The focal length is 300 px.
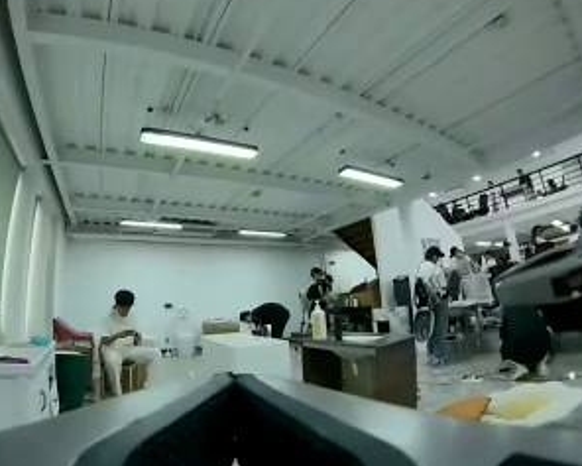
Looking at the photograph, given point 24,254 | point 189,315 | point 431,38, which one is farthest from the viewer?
point 189,315

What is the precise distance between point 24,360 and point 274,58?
8.872ft

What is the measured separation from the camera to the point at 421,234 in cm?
504.0

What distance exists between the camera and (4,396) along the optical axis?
0.88 meters

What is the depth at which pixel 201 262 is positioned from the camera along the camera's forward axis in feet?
16.71

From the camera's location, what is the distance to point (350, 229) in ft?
17.36

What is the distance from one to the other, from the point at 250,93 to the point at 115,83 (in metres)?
1.27

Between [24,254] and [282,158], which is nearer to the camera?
[24,254]

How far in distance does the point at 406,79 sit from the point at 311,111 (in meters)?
1.00

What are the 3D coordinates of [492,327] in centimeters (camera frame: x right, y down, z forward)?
(329.8, 151.2, 441.7)

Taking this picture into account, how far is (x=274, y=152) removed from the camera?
386.9cm

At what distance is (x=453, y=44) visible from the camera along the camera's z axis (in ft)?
7.29

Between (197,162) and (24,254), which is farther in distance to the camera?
(197,162)

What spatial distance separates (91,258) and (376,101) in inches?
194.66

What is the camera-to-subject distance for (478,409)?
1565mm

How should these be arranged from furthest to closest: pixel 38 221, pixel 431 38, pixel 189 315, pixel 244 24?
pixel 189 315 → pixel 38 221 → pixel 431 38 → pixel 244 24

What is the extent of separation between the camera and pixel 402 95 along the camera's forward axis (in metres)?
2.92

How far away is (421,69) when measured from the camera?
254.6 centimetres

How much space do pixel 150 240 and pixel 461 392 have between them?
16.341ft

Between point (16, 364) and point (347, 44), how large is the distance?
3.04 metres

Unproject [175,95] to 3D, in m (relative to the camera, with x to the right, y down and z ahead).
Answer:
(-1.053, -1.318, 2.486)

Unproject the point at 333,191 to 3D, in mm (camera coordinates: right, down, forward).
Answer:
(722, -694, 5025)
